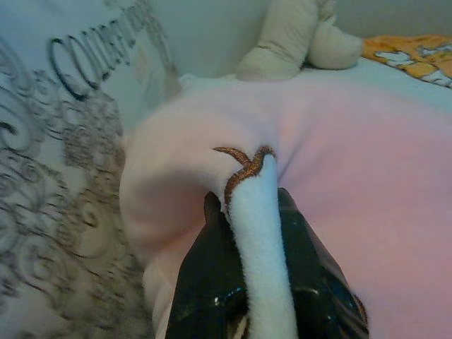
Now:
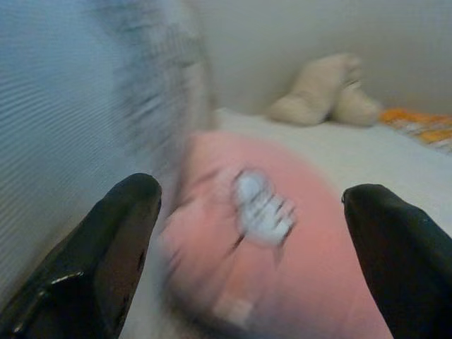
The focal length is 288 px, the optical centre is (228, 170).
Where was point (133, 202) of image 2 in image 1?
on the gripper
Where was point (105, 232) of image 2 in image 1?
on the gripper
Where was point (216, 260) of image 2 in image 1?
out of view
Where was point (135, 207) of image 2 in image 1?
on the gripper
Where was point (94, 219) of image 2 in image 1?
on the gripper
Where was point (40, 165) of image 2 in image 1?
out of view
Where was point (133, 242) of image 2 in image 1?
on the gripper
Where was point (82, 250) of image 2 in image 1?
on the gripper
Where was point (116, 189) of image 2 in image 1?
on the gripper
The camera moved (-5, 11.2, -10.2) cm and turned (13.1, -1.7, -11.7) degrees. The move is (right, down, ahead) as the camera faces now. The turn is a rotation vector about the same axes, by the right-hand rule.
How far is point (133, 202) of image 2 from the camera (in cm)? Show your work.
Same point in image 1: it moves with the camera, so can't triangulate
Depth ≈ 8.0 cm
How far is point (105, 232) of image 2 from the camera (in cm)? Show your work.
Same point in image 1: it moves with the camera, so can't triangulate
Depth ≈ 6.6 cm
